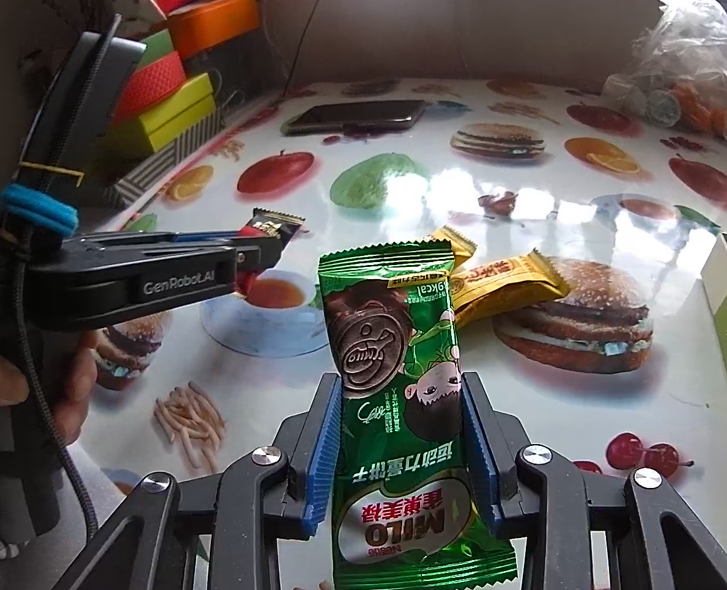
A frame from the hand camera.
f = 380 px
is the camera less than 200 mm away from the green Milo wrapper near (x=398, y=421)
yep
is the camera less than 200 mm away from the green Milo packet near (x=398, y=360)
yep
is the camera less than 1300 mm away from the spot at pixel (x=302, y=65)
yep
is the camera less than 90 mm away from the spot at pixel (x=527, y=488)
yep
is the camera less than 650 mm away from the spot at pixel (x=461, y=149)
yep
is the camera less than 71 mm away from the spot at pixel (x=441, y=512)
nope
